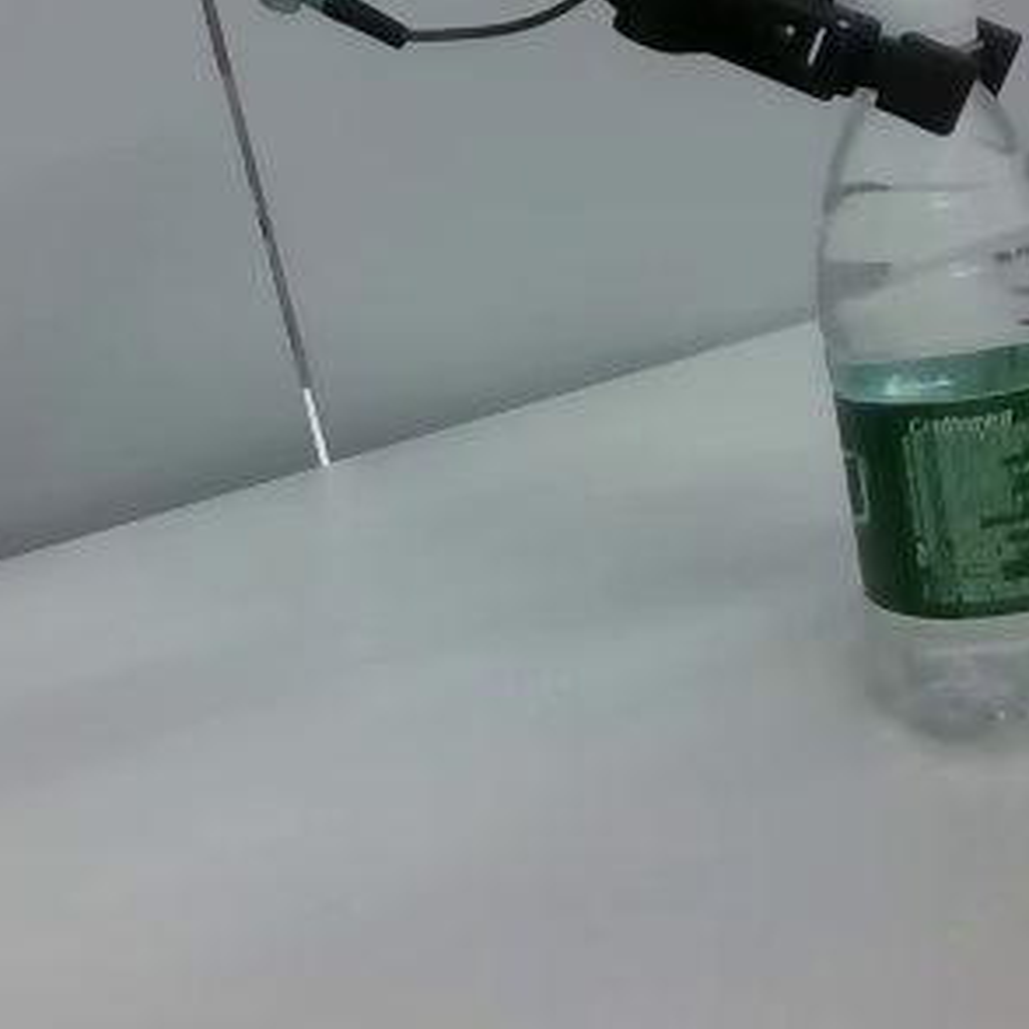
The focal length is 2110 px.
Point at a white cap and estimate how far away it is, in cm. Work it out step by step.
Position in the image: (936, 5)
Opposite edges: (860, 12), (975, 4)
Apparent size = √((975 − 860)² + (12 − 4)²) = 115 px
True size ≈ 2.6 cm
Distance from the camera = focal length × true size / apparent size = 2110 × 2.6 / 115 = 47.7 cm
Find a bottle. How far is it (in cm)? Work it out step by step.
Position in the image: (950, 302)
Opposite edges: (927, 134), (999, 735)
Apparent size = √((999 − 927)² + (735 − 134)²) = 605 px
True size ≈ 14.4 cm
Distance from the camera = focal length × true size / apparent size = 2110 × 14.4 / 605 = 50.2 cm
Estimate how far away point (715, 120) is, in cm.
91.6
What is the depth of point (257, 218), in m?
0.880
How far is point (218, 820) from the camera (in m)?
0.567
